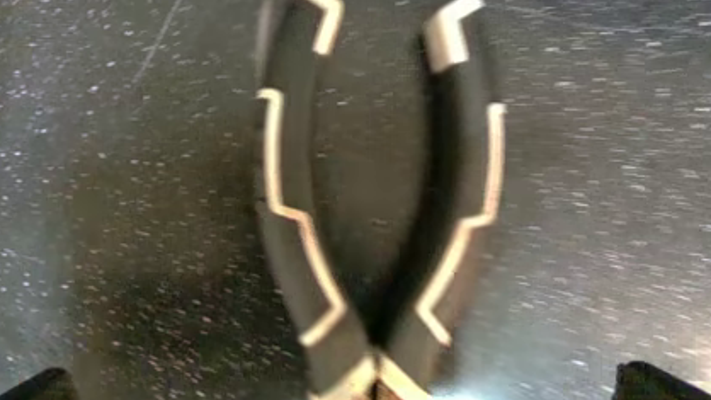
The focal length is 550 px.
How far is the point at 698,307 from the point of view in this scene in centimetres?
15.5

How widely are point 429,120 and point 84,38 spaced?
85 millimetres

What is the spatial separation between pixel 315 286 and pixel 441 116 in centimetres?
5.2

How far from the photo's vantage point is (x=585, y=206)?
149mm

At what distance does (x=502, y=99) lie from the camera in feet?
0.473

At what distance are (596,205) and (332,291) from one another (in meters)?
0.079

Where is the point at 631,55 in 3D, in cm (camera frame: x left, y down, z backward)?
(-7.4, -3.9, -15.1)

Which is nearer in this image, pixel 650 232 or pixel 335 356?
pixel 335 356

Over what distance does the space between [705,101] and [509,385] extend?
95 millimetres

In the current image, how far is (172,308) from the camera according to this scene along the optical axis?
5.07 inches

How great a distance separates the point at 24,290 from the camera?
123mm

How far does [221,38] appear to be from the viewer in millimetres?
131

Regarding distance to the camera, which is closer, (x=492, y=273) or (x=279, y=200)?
(x=279, y=200)

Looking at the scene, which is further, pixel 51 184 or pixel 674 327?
pixel 674 327

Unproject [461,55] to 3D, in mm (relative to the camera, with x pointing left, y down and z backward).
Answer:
(-24, -33, -126)

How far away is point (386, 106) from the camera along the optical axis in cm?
13.8

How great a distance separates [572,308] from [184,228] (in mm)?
102

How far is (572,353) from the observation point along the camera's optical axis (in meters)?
0.148

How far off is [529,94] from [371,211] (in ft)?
0.171

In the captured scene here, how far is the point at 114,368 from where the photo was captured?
12.7 centimetres

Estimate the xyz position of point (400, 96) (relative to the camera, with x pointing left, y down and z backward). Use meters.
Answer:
(-0.011, -0.026, -0.139)
